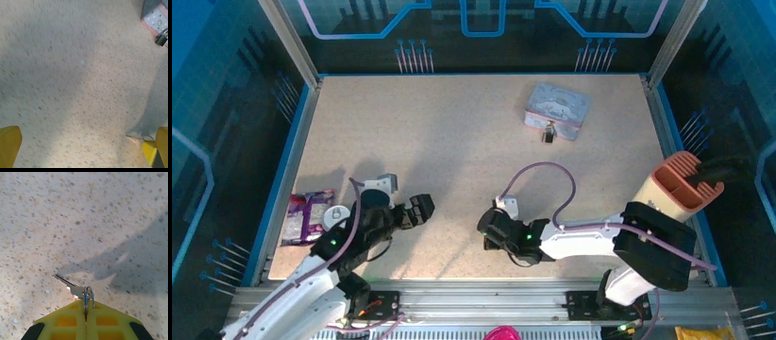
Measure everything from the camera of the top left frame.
**What is the distance between the camera and pixel 37,19?**
23.9 cm

**Tell me how far into the scene the padlock at pixel 162,38 sits, measured from the camera.**
42.9 cm

**From this vantage point, how far off is pixel 142,140?**
28.0 cm

**So how far away from us is pixel 72,83 in this picture?**
23.6 cm

**how far the padlock at pixel 162,38 from pixel 8,61**
44.5 cm

**Say the depth of pixel 21,113.**
18.2 cm

**Can you tell how far pixel 8,61 is from the camera?**
19.3 cm

